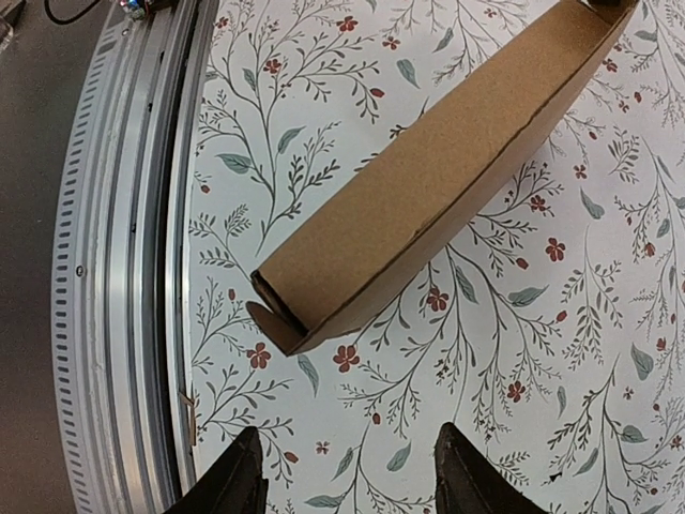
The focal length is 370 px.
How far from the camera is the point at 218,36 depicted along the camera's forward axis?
299 millimetres

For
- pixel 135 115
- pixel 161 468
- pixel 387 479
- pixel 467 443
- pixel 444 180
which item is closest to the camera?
pixel 467 443

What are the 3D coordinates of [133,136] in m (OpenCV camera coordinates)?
(-0.200, -0.112, 0.295)

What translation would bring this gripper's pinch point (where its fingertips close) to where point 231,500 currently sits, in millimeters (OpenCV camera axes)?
(-26, 1, -29)

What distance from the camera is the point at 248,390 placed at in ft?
0.817

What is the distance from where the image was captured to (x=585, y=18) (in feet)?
0.390

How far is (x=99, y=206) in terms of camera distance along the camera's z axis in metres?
0.288

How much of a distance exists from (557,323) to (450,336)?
81 mm

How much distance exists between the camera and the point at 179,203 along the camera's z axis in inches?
11.62

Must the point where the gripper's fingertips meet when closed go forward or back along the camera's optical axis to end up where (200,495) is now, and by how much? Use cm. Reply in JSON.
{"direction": "back", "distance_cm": 3.4}

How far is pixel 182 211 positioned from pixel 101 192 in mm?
93

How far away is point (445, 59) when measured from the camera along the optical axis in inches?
10.45

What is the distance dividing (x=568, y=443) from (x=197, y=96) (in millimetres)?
423

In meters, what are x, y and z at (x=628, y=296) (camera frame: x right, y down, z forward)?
(0.219, 0.032, 0.221)

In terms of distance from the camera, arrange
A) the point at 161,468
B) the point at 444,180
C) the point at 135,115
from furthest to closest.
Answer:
1. the point at 135,115
2. the point at 161,468
3. the point at 444,180

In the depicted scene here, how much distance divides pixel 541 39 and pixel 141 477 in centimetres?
41.2

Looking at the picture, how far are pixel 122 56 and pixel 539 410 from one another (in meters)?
0.519

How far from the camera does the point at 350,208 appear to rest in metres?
0.122

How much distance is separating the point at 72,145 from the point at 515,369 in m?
0.463

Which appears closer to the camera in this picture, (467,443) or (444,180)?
(467,443)

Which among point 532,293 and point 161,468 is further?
point 161,468

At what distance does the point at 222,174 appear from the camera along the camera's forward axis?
10.83 inches

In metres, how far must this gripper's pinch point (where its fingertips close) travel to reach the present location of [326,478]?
0.178

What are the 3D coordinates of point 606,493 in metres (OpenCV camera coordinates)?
(0.214, 0.194, 0.199)

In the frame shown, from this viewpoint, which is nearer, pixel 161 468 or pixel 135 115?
pixel 161 468

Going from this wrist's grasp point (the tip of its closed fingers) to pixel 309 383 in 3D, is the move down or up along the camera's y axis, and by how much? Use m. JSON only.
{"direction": "down", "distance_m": 0.038}

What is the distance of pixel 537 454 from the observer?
0.215 m
